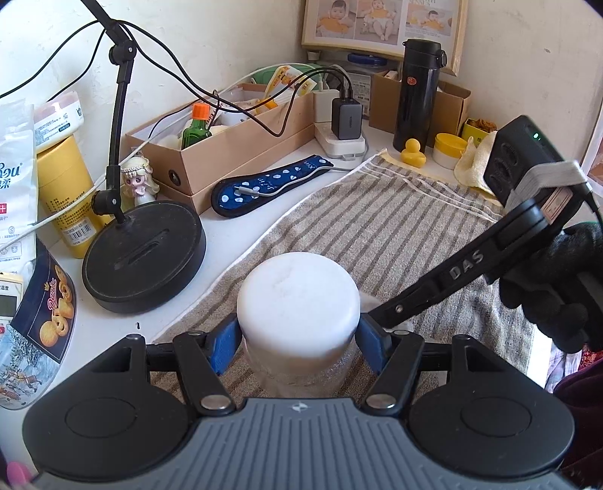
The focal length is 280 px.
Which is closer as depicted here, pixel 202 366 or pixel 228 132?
pixel 202 366

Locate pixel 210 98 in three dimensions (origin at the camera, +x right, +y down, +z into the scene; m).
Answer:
(-0.163, -0.282, 0.449)

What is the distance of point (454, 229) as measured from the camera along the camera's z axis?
0.322 m

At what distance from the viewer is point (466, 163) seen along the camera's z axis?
15.52 inches

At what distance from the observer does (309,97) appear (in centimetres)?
43.7

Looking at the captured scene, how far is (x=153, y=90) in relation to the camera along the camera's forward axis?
0.373 metres

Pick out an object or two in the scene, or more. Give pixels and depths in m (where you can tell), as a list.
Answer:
- striped towel (381, 234): 0.319 m
- biscuit tin (41, 323)

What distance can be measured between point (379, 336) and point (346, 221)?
0.800ft

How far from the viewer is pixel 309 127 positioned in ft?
1.554

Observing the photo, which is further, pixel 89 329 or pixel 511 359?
pixel 89 329

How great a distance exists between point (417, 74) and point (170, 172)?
394 mm

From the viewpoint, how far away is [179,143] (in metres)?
0.318

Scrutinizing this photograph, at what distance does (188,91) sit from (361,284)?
0.445 m

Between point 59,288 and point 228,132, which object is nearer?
point 59,288

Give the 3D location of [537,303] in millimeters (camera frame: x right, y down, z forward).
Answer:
(155, 34, 132)

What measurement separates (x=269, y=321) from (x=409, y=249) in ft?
0.767

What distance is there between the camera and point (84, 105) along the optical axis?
28.5 centimetres

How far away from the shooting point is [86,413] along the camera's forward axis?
0.043 metres
